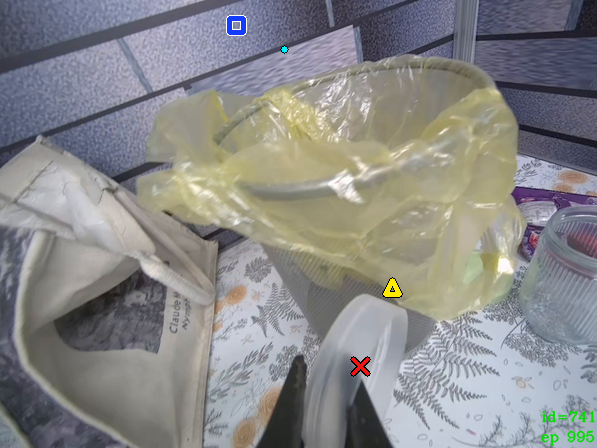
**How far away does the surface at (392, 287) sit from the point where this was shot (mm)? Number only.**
172

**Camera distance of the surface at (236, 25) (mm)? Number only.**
436

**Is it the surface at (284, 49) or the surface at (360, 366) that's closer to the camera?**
surface at (360, 366)

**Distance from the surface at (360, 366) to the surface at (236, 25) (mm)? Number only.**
518

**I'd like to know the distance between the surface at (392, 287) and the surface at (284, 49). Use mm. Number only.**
476

